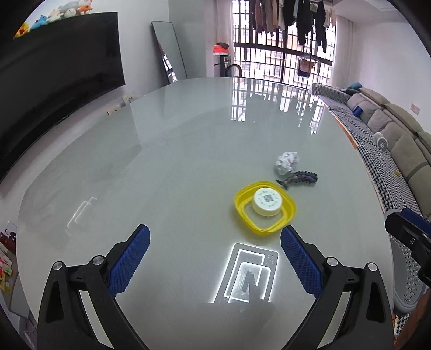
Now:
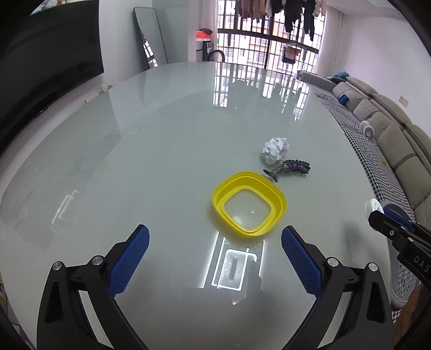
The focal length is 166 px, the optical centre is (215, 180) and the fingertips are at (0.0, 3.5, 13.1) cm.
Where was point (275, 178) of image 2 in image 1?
[286, 187]
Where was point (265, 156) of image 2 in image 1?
[278, 168]
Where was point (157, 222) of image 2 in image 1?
[174, 228]
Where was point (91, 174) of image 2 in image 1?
[111, 182]
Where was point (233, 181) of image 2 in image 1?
[251, 189]
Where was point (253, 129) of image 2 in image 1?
[269, 142]
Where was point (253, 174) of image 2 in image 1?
[268, 183]
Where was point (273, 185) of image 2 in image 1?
[285, 193]
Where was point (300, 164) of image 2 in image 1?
[308, 175]
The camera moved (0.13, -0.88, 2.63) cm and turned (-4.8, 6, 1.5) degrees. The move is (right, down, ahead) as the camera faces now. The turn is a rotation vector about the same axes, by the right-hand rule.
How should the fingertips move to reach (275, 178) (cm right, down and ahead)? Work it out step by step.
Match in image 1: (286, 187)
Lens distortion: small
Without the rotation = (286, 187) rotated by (4.8, -6, -1.5) degrees = (266, 172)
Shift in x = 266 - 275 = -9 px, too small to triangulate
Estimated depth ~ 20.2 cm
Right of the camera ~ 7.6 cm
Down from the camera ~ -0.3 cm
Offset = (right, down, depth) - fingertips = (7.6, -0.3, 20.2) - (0.0, 3.5, 13.1) = (7.6, -3.8, 7.1) cm
Would the fingertips close on that exact spot? no
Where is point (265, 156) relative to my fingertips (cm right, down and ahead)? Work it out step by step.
Match in image 1: (278, 168)
Lens distortion: small
Without the rotation = (278, 168) rotated by (4.8, -6, -1.5) degrees = (259, 153)
Shift in x = 259 - 265 = -6 px, too small to triangulate
Estimated depth ~ 22.5 cm
Right of the camera ~ 7.0 cm
Down from the camera ~ -3.4 cm
Offset = (right, down, depth) - fingertips = (7.0, -3.4, 22.5) - (0.0, 3.5, 13.1) = (7.0, -6.9, 9.4) cm
Would the fingertips close on that exact spot? no
